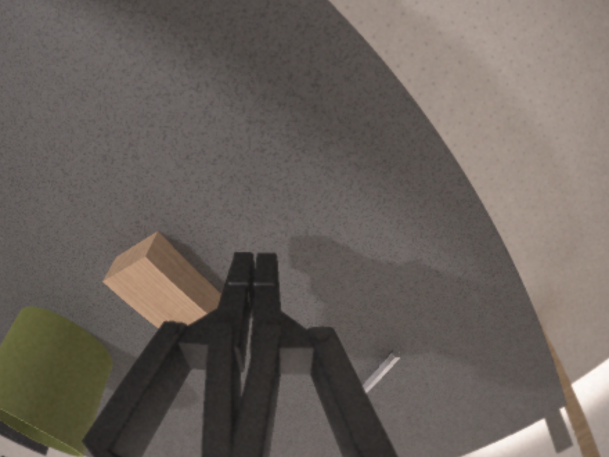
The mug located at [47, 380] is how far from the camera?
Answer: 14.6 cm
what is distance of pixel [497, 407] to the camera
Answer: 32.4 cm
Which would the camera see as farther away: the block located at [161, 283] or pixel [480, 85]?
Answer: pixel [480, 85]
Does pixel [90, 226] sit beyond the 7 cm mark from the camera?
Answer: yes
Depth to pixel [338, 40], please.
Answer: 9.5 cm
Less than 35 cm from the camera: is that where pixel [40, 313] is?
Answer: yes
